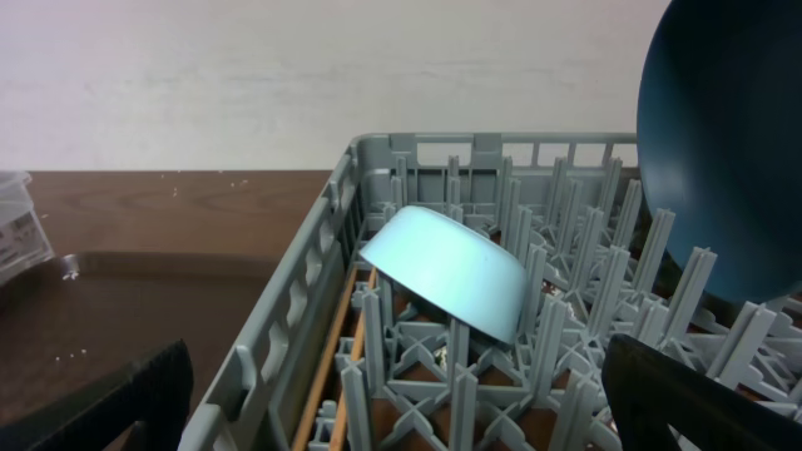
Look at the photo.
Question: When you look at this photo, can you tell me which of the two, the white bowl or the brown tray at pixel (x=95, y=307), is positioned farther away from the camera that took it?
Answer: brown tray

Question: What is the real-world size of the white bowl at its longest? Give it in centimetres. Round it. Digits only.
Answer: 10

